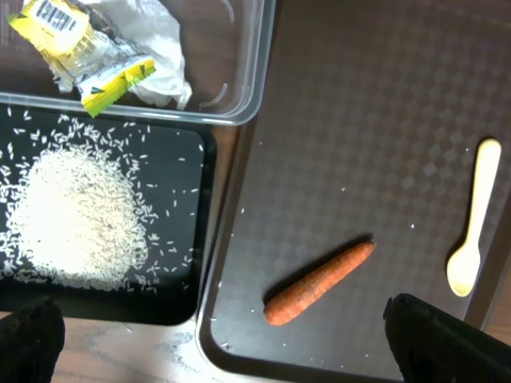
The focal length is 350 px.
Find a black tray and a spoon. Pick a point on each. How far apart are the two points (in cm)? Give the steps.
Black tray: at (407, 78), depth ≈ 32.7 cm
Spoon: at (464, 261), depth ≈ 35.5 cm
Difference across the image ≈ 19.6 cm
Depth difference = 35.5 − 32.7 = 2.8 cm
Straight-line distance = √(difference across the image² + depth difference²) = √(19.6² + 2.8²) = 19.8 cm
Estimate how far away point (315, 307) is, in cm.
36.2
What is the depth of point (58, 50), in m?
0.249
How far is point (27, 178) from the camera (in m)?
0.321
